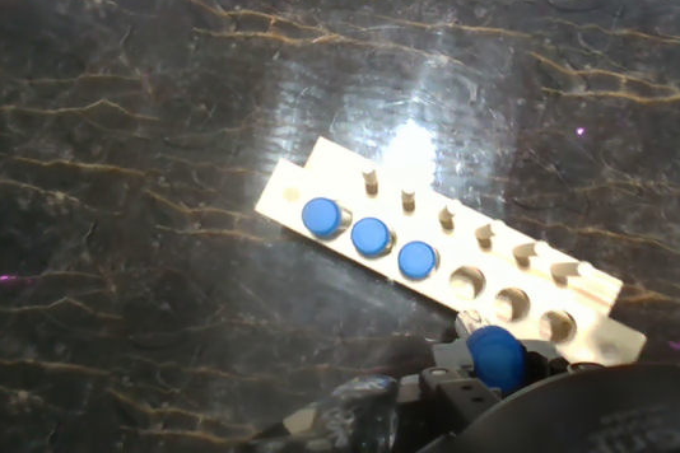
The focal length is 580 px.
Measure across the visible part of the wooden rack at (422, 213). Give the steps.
Real size ~ 23.5 cm
Opposite edges: (274, 169), (645, 344)
Size in pixels = sqrt((645 - 274)**2 + (344 - 169)**2) = 410 px
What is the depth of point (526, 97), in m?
0.417
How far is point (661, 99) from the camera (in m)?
0.416
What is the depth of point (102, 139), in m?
0.420
